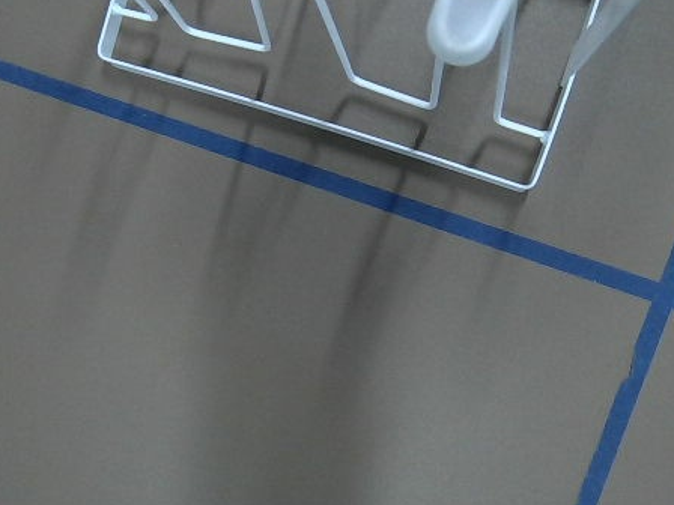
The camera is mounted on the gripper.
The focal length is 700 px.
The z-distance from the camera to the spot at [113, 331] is 14.3 in.
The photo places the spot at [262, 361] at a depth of 14.0 in.
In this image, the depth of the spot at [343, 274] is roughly 13.8 in.
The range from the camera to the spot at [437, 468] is 13.6 in.
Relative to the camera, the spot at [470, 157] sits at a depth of 13.5 in.
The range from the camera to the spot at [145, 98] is 14.2 in.
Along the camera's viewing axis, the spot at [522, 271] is 13.5 in out.
